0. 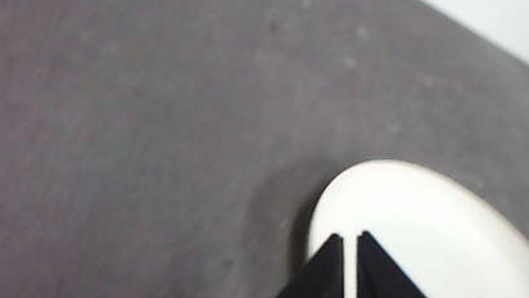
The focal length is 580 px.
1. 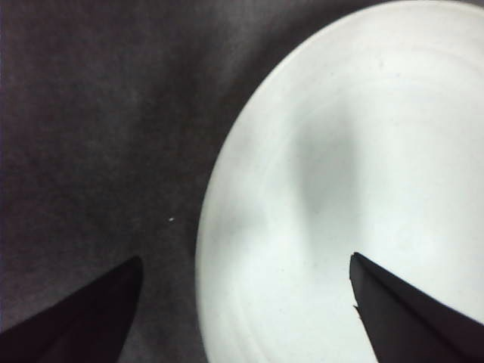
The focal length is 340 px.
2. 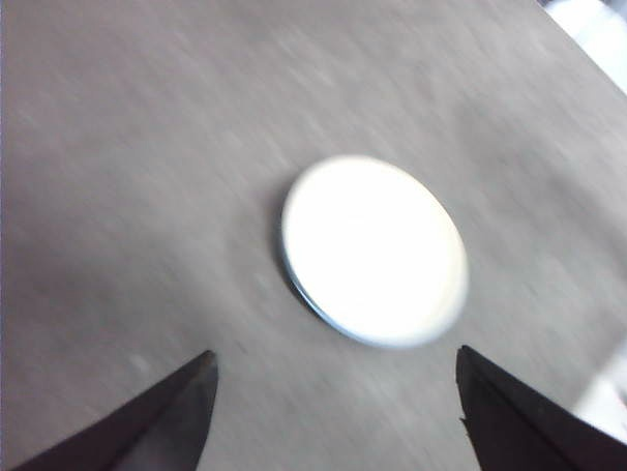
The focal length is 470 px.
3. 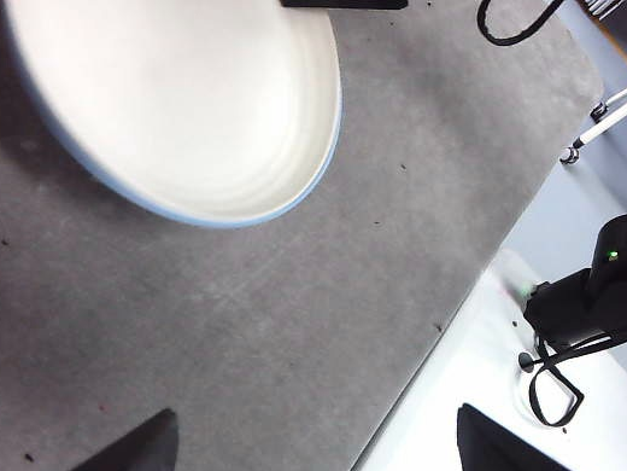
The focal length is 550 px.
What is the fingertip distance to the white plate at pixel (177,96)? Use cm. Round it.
It's 30 cm.
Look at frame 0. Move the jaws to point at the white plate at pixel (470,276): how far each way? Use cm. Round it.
Shift it 8 cm right and 17 cm down.
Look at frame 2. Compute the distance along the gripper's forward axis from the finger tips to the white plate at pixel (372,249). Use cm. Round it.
37 cm or so.
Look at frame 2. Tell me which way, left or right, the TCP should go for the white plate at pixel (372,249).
Right, judging by the image.
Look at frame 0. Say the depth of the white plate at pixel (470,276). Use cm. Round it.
Looks like 38 cm.
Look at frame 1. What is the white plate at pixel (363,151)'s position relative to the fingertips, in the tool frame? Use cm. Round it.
The fingertips need to go 5 cm right, 3 cm up and 5 cm forward.
